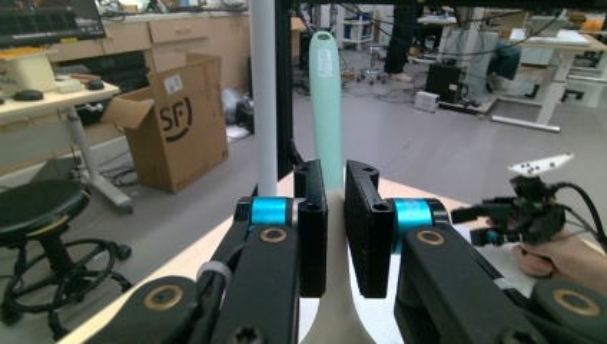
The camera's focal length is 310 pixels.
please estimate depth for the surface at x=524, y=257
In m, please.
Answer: 0.456 m
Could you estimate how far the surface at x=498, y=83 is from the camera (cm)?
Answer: 361.9 cm
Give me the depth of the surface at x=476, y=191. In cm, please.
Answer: 189.2 cm
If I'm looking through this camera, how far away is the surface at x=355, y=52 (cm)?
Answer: 541.9 cm
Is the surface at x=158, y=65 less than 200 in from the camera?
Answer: Yep
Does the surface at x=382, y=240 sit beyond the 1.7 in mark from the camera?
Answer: Yep
